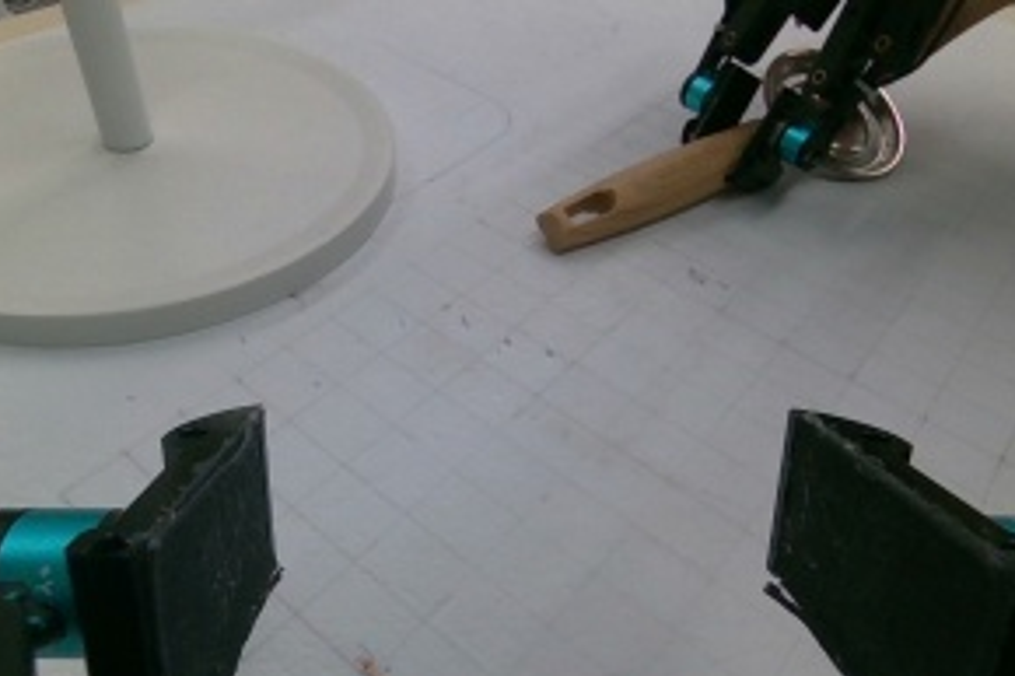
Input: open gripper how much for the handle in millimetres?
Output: 21 mm
